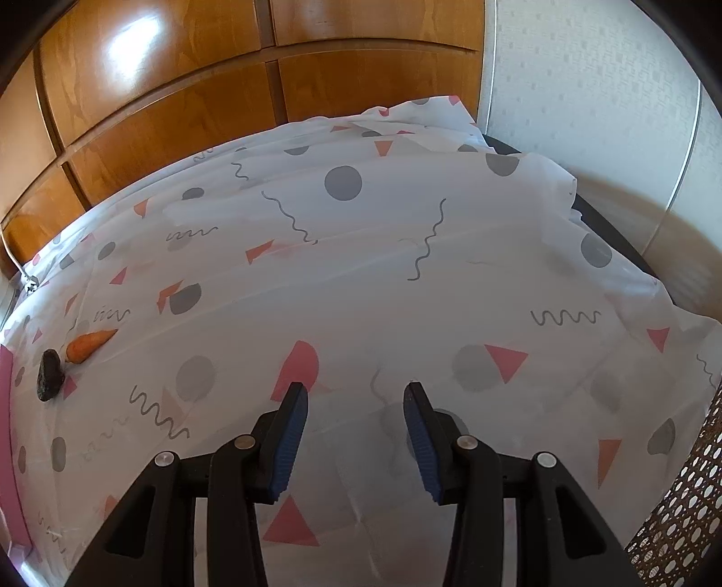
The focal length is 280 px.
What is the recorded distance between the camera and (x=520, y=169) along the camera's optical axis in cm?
17.6

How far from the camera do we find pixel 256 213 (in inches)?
9.20

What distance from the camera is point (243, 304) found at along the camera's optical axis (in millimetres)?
176

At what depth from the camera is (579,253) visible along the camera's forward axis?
0.17m

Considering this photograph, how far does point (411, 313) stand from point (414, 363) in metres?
0.03

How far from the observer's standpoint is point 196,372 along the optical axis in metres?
0.15

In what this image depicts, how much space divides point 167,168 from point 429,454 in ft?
1.58

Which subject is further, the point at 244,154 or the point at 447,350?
the point at 244,154

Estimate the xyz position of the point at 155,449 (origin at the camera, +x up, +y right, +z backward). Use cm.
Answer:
(-7.8, -11.7, -11.8)

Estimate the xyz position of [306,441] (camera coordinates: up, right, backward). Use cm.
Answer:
(-6.1, -2.3, -12.3)

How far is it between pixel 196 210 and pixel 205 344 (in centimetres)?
18.3

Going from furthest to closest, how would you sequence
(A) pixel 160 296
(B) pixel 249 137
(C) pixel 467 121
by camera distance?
1. (B) pixel 249 137
2. (C) pixel 467 121
3. (A) pixel 160 296

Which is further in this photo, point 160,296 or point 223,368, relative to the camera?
point 160,296

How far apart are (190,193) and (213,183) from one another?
31mm

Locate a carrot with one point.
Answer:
[88,346]

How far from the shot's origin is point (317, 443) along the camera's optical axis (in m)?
0.12

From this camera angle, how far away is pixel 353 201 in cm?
21.3

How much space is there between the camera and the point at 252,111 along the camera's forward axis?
31.8 centimetres
